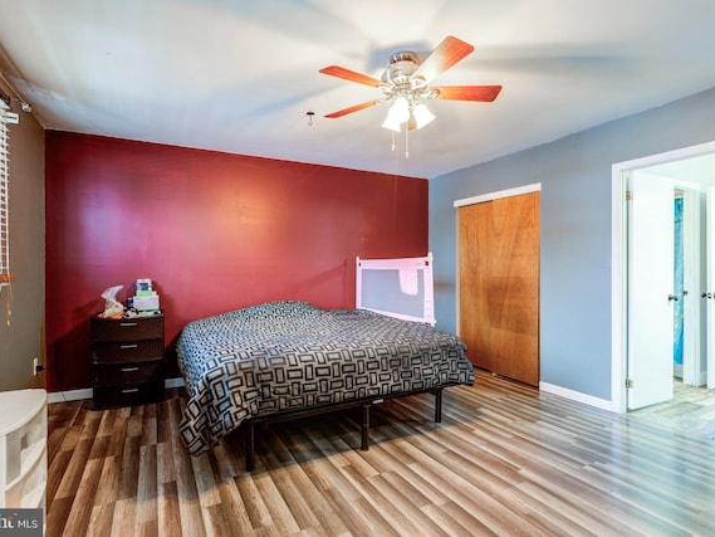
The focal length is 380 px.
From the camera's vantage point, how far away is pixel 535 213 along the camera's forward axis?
11.9ft

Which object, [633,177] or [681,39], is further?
[633,177]

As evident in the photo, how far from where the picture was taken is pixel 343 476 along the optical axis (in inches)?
82.6

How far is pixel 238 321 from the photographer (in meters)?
3.50

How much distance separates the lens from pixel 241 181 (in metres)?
3.92

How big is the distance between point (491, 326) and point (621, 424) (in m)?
1.52

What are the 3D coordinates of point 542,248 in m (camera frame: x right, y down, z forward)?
(1.74, -0.19, 3.57)

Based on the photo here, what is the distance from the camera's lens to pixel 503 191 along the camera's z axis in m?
3.95

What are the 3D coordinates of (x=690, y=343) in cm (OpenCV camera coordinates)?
(327, 74, 373)

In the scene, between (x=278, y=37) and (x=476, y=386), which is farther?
(x=476, y=386)

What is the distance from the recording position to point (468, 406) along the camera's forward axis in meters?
3.13

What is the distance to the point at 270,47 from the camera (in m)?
1.98

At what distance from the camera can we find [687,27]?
1.81 meters

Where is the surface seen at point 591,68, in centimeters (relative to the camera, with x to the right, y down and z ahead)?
(135, -115, 219)

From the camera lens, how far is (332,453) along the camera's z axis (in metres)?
2.36

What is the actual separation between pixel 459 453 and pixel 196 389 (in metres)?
1.61

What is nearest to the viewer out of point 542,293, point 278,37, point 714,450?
point 278,37

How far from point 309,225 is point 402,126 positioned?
1.70 m

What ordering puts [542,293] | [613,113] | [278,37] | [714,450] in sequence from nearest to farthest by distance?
[278,37] → [714,450] → [613,113] → [542,293]

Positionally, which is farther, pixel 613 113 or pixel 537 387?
pixel 537 387

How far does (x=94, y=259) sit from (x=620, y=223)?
4.40 metres

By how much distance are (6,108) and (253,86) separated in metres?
1.44

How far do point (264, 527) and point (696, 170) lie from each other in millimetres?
4428
